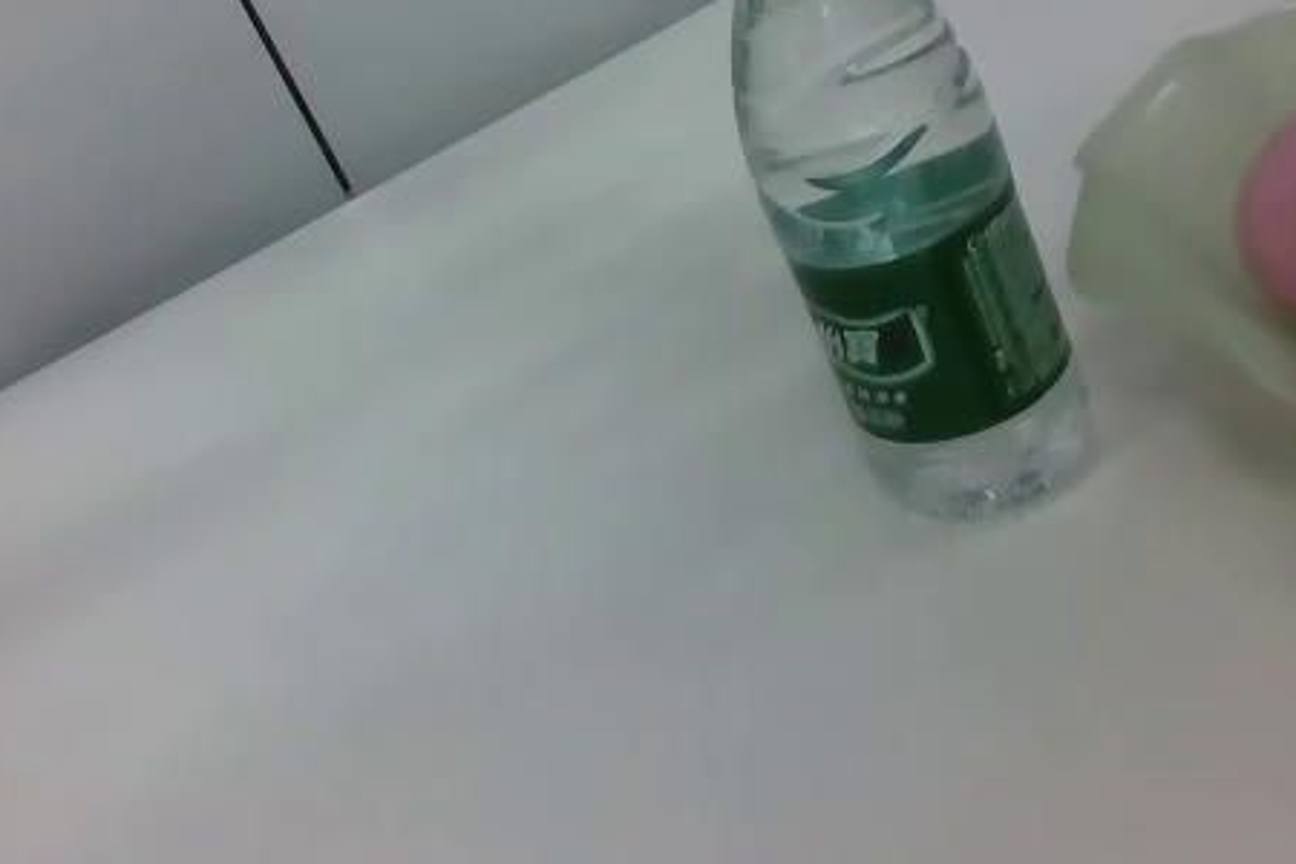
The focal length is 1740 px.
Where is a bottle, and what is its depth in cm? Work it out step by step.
Pixel: (876, 162)
Edge pixels: (768, 211), (996, 128)
Size in pixels = √((996 - 768)² + (211 - 128)²) = 243 px
Physical size ≈ 5.7 cm
Depth = focal length × physical size / size in pixels = 1740 × 5.7 / 243 = 40.8 cm
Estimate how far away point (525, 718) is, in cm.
44.9
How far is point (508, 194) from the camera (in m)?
0.770
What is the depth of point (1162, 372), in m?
0.469
